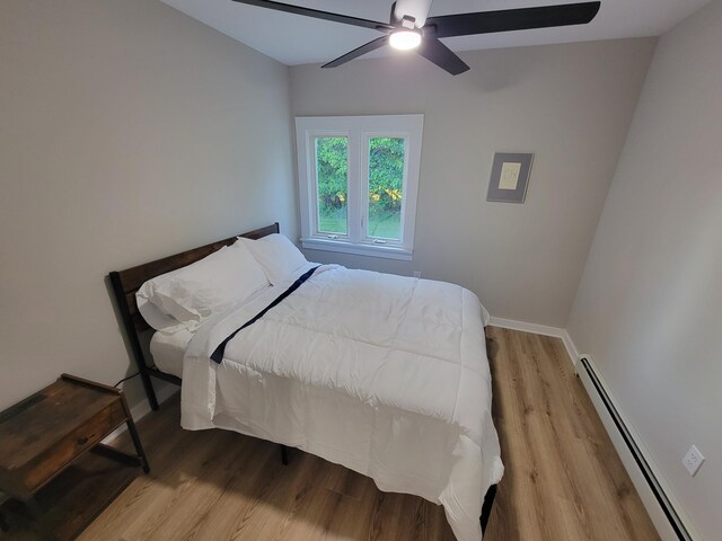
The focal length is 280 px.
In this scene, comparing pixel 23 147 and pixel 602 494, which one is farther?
pixel 602 494

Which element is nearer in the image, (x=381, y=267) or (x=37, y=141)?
(x=37, y=141)

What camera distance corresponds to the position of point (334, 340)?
61.5 inches

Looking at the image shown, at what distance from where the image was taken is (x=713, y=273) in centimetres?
132

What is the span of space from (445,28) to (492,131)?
1312 millimetres

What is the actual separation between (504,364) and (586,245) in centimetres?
129

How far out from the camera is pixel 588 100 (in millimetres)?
2201

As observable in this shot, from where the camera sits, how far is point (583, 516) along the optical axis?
1392 mm

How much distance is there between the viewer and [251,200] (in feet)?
8.55

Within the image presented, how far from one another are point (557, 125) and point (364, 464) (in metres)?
2.80

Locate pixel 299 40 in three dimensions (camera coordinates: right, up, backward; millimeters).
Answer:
(-476, 1786, -2201)

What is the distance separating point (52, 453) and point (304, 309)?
1.22 meters

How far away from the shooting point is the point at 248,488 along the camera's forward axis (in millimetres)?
1479

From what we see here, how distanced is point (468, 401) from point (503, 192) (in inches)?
80.2

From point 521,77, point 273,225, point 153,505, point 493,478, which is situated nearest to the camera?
point 493,478

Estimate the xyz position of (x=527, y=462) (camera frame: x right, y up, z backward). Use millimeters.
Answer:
(961, -1111, -1643)

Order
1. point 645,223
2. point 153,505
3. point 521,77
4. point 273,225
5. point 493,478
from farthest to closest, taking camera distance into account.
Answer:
1. point 273,225
2. point 521,77
3. point 645,223
4. point 153,505
5. point 493,478

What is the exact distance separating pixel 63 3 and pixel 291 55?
164 cm

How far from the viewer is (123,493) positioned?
4.73 feet

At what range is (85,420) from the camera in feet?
3.97

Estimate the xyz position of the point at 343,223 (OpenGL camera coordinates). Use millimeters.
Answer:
(-204, 546, -3316)

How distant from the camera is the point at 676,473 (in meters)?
1.35

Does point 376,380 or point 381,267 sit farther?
point 381,267
